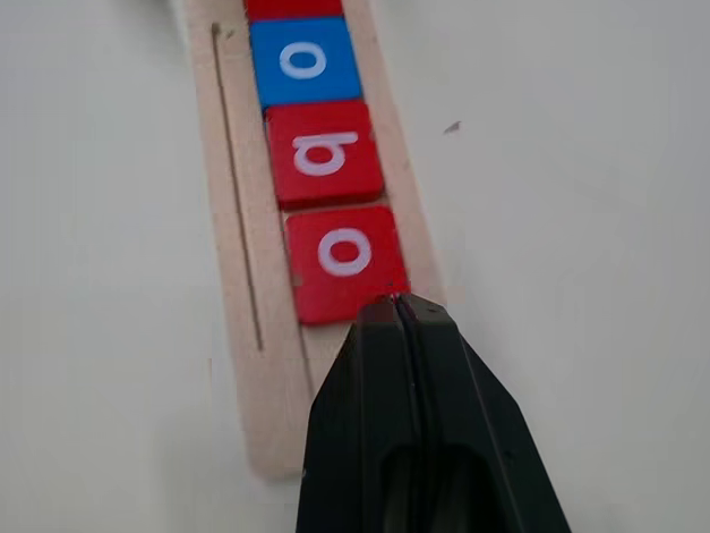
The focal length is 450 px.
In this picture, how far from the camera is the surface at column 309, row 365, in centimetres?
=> About 11 cm
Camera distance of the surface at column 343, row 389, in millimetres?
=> About 72 mm
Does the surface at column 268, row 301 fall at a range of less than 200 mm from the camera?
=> Yes
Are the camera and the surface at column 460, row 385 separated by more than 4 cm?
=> Yes
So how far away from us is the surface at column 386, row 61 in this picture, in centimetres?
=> About 15 cm
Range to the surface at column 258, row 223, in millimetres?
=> About 119 mm
